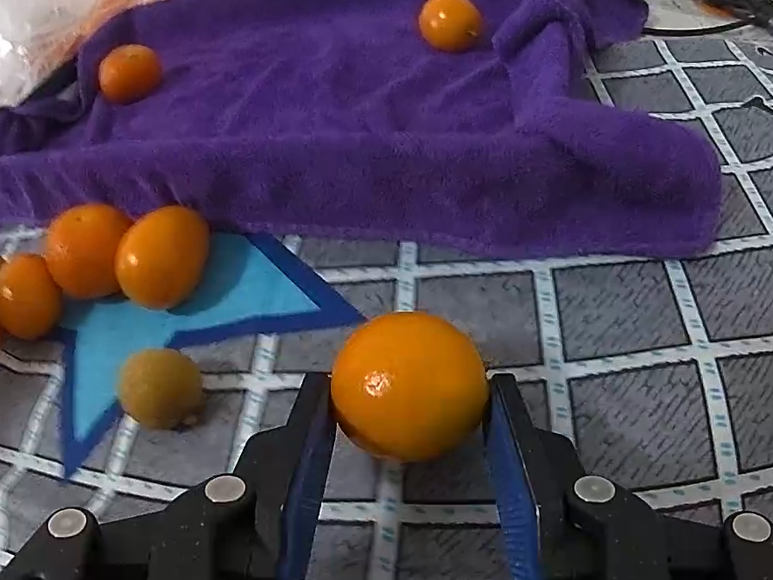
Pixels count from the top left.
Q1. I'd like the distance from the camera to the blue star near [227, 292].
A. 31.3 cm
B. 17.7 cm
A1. B.

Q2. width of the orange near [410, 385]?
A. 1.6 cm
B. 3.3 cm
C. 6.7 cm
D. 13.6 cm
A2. B.

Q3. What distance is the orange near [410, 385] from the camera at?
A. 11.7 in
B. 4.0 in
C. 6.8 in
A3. B.

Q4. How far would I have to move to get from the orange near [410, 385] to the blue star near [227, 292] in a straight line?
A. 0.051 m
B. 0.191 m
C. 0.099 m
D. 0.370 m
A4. C.

